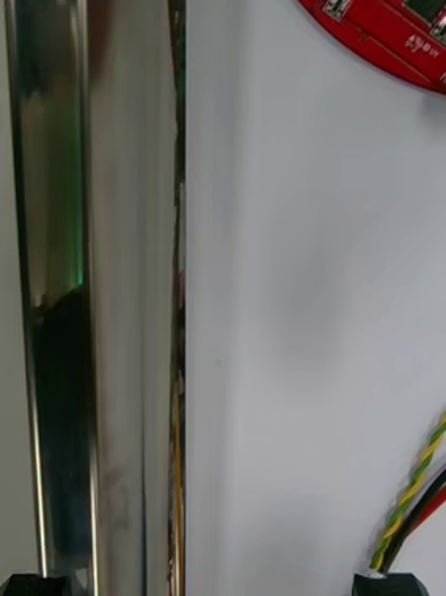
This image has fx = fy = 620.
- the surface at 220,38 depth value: 11 centimeters
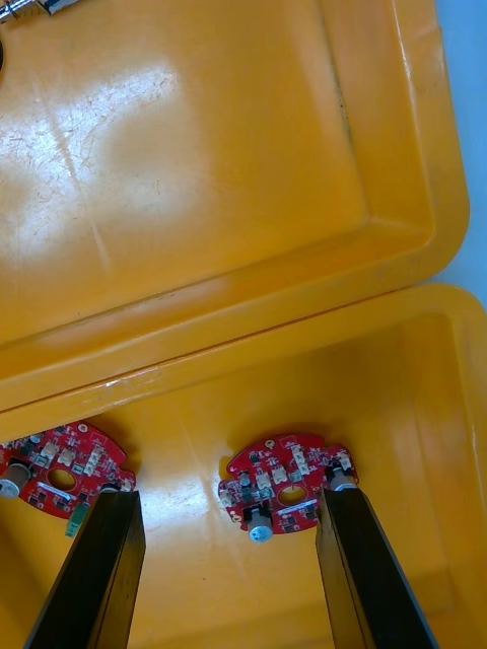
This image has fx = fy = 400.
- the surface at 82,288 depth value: 24 centimeters
